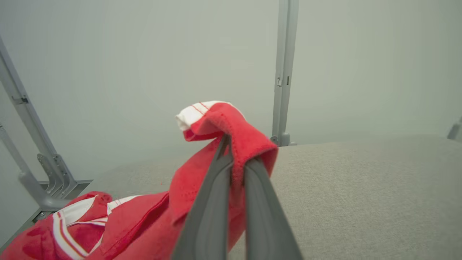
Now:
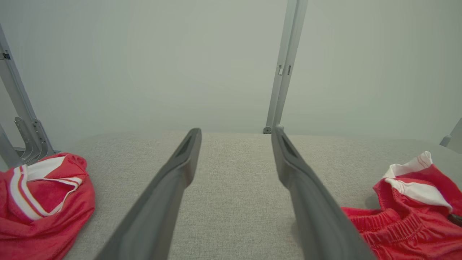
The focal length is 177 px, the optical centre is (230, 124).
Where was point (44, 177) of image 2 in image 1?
[80, 220]
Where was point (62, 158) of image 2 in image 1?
[92, 199]
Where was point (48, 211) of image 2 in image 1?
[89, 252]
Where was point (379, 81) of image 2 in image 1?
[378, 79]
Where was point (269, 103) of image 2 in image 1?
[272, 114]
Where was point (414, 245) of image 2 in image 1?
moved
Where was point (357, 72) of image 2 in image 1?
[355, 74]
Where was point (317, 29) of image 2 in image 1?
[310, 38]
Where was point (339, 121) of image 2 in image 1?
[343, 122]
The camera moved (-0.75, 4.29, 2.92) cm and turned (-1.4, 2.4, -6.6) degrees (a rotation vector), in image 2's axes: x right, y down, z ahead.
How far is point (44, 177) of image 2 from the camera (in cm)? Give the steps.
Same point in image 1: (80, 220)
Lens distortion: too large to triangulate
Depth ≈ 23.0 cm
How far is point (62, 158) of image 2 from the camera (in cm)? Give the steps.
Same point in image 1: (92, 199)
Lens distortion: too large to triangulate
Depth ≈ 26.3 cm
